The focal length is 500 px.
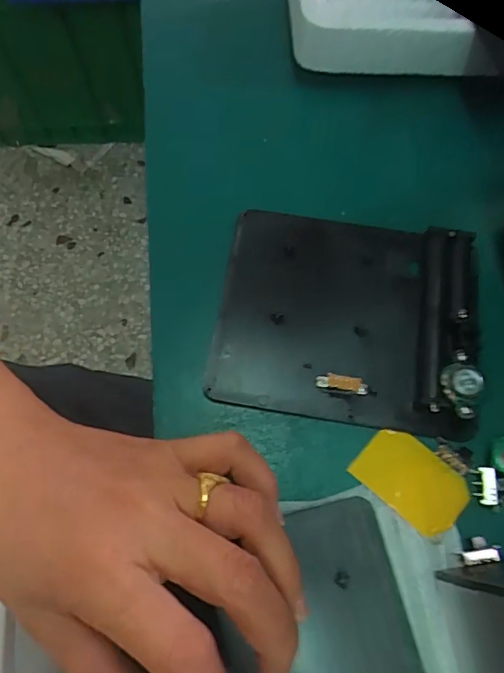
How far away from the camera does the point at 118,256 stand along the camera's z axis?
3.604ft

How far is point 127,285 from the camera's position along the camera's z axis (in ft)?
3.539

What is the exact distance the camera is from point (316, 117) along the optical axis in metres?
0.342

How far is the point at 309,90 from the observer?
1.069ft

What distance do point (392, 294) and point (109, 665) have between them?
0.208 m

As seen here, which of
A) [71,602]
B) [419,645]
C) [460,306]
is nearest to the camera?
[71,602]

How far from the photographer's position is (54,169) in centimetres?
118.7

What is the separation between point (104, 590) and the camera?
162 millimetres

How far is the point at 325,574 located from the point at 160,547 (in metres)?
0.082

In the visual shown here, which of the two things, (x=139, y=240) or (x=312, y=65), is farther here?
(x=139, y=240)

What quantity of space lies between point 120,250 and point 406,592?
3.294ft

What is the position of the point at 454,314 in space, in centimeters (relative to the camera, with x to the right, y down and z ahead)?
(10.0, -1.1, 24.4)

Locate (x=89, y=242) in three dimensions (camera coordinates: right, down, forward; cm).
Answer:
(-36.2, -21.0, 111.0)

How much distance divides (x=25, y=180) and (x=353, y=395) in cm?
115.3

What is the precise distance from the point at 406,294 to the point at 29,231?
1.075 m

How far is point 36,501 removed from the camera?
18.1cm

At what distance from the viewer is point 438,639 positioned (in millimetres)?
203

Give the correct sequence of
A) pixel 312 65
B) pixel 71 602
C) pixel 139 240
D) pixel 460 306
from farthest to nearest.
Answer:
pixel 139 240
pixel 312 65
pixel 460 306
pixel 71 602

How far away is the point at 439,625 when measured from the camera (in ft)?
0.671

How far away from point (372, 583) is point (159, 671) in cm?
9.7

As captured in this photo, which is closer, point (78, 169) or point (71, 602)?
point (71, 602)

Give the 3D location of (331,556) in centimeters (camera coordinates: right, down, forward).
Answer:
(3.5, 9.6, 21.8)

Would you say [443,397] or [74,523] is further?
[443,397]
